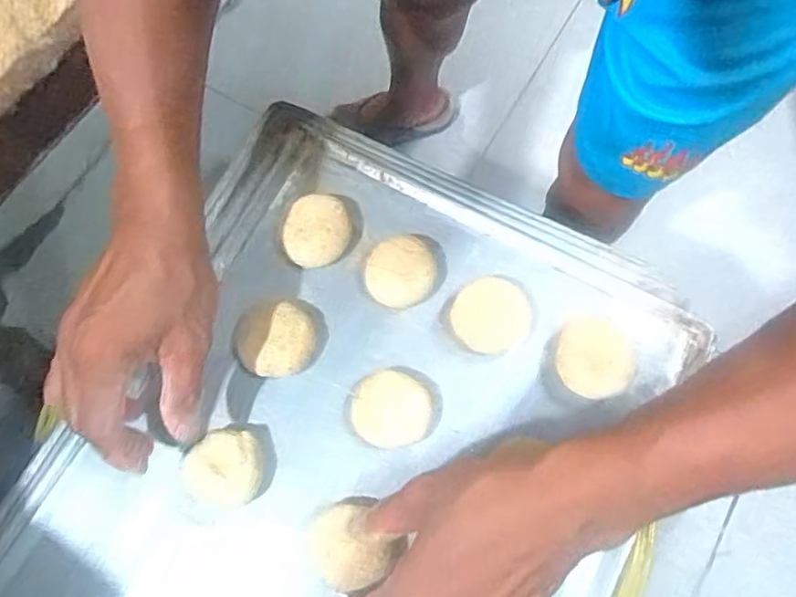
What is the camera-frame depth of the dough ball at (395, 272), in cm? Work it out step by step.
Edge pixels: (400, 234), (400, 309)
Actual size across the view ≈ 5.1 cm
Size in the image = 309 - 234 = 75 px
Focal length ≈ 640 px
Distance = focal length * actual size / size in the image = 640 * 5.1 / 75 = 43.5 cm
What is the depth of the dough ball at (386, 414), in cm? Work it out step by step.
Edge pixels: (348, 409), (433, 409)
Actual size across the view ≈ 5.5 cm
Size in the image = 433 - 348 = 85 px
Distance = focal length * actual size / size in the image = 640 * 5.5 / 85 = 41.4 cm
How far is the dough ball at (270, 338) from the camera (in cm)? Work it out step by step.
Edge pixels: (233, 338), (319, 338)
Actual size across the view ≈ 5.7 cm
Size in the image = 319 - 233 = 86 px
Distance = focal length * actual size / size in the image = 640 * 5.7 / 86 = 42.4 cm
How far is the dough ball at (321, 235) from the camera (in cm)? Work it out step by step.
Edge pixels: (315, 193), (315, 268)
Actual size across the view ≈ 5.2 cm
Size in the image = 268 - 193 = 75 px
Distance = focal length * actual size / size in the image = 640 * 5.2 / 75 = 44.4 cm
